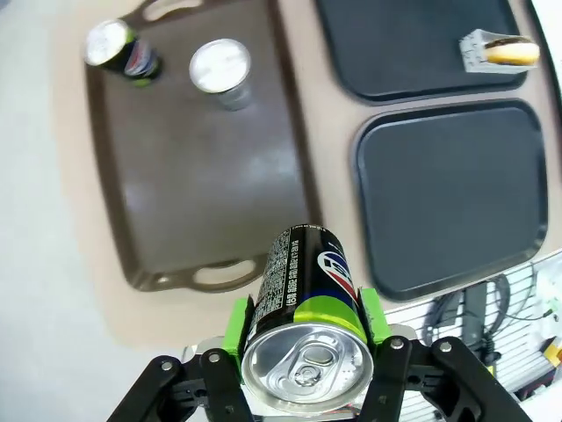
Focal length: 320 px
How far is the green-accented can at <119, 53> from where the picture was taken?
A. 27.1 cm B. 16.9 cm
A. 27.1 cm
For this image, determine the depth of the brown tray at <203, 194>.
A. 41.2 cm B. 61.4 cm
A. 41.2 cm
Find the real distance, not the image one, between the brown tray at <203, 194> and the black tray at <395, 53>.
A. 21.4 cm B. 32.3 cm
B. 32.3 cm
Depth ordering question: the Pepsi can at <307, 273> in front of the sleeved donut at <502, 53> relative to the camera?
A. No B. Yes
B. Yes
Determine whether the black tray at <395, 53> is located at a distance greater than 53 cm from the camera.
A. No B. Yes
A. No
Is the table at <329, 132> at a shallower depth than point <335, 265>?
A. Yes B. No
B. No
